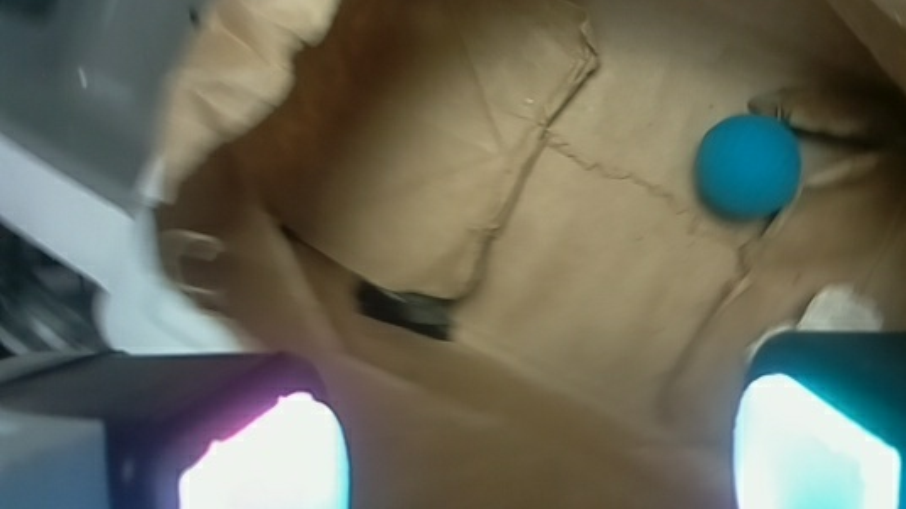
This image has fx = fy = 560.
**How wide must the gripper open to fit around the blue ball in centimeters?**
Best guess: 3.8 cm.

**How far is the blue ball from me, looking through this camera in centimeters?**
The depth is 20.4 cm.

